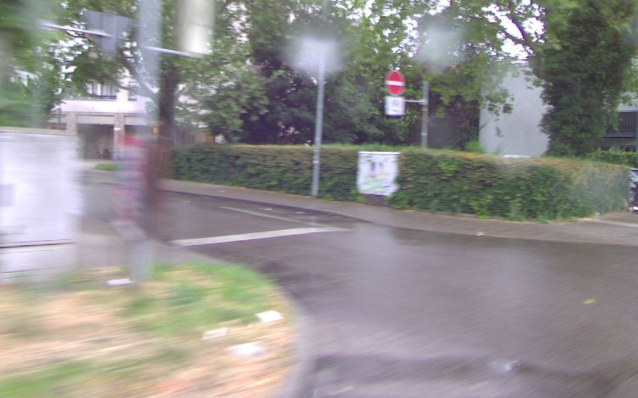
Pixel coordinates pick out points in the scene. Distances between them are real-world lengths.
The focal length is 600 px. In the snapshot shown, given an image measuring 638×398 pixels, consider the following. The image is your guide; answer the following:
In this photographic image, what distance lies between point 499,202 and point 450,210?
3.68 ft

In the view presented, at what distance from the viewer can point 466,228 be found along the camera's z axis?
13.4 m

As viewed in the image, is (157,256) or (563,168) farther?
(563,168)

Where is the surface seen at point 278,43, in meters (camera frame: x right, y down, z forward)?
(-1.95, -7.15, 28.47)

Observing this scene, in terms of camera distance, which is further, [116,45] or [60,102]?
[60,102]

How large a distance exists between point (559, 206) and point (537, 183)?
1.28 m

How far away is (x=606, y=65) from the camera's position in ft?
62.4

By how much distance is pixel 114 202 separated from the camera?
14.7 m

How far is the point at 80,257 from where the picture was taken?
7.11 metres

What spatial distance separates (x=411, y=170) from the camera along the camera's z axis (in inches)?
637

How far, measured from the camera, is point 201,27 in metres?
5.74

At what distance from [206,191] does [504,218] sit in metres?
8.88

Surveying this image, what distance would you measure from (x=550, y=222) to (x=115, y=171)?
1946 cm

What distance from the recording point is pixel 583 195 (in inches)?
664

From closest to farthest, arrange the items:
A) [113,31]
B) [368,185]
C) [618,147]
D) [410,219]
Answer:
[113,31]
[410,219]
[368,185]
[618,147]

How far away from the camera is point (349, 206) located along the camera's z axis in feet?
52.1

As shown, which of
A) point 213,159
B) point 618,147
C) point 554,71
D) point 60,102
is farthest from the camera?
point 60,102

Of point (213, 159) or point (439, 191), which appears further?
point (213, 159)

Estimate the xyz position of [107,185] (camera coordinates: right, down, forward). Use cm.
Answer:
(-753, -47, 2065)

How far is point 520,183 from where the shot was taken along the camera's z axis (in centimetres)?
1505

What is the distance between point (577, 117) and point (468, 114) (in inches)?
659

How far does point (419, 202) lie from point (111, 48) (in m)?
9.16

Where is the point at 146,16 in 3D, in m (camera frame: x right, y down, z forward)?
(-1.59, -1.62, 5.34)
